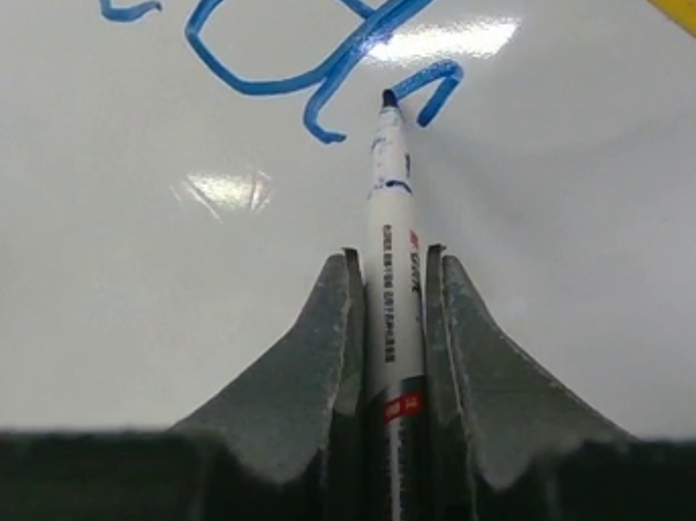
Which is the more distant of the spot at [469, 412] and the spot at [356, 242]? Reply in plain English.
It's the spot at [356, 242].
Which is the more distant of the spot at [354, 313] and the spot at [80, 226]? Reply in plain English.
It's the spot at [80, 226].
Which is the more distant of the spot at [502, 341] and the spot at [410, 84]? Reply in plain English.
It's the spot at [410, 84].
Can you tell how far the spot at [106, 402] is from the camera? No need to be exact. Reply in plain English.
About 0.26 m from the camera.
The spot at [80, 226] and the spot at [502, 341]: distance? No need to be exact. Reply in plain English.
Roughly 0.16 m in a straight line.
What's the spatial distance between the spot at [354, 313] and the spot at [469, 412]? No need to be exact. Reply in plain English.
I get 0.03 m.
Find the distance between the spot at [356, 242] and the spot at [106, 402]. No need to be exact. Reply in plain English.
I'd say 0.10 m.
